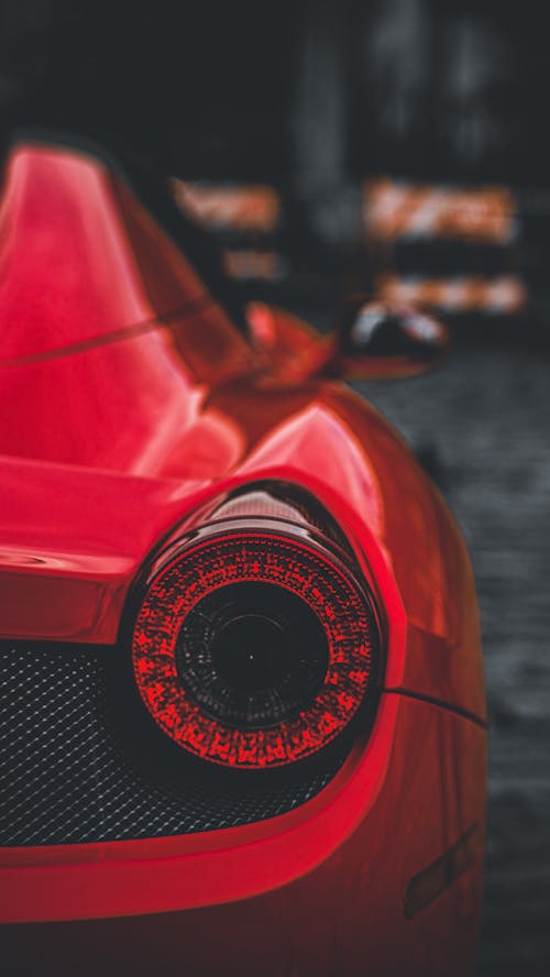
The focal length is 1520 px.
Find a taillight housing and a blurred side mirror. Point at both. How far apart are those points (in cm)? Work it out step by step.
Taillight housing: pixel (255, 633), depth: about 129.6 cm
Blurred side mirror: pixel (386, 340), depth: about 222.6 cm
Gap in the image plane: about 38.5 cm
Depth gap = 222.6 - 129.6 = 93.0 cm
Straight-line distance = sqrt(gap in the image plane^2 + depth gap^2) = sqrt(38.5^2 + 93.0^2) = 100.7 cm
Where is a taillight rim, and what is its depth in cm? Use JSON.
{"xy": [288, 731], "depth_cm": 130.2}
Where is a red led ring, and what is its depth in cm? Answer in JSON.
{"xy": [284, 574], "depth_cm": 128.7}
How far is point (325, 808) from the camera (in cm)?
130.0
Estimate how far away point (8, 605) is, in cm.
126.0
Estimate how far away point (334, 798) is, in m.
1.30
